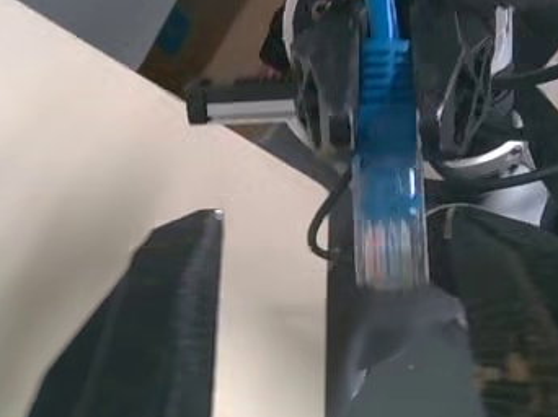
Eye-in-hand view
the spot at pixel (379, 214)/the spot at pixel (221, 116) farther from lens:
The spot at pixel (221, 116)
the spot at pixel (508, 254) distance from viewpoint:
8.1 cm
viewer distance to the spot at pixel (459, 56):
12.4 cm
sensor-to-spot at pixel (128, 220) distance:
41.7 cm
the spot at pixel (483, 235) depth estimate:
8.8 cm
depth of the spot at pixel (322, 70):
12.3 cm
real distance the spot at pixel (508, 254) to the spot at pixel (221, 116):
12.0 cm
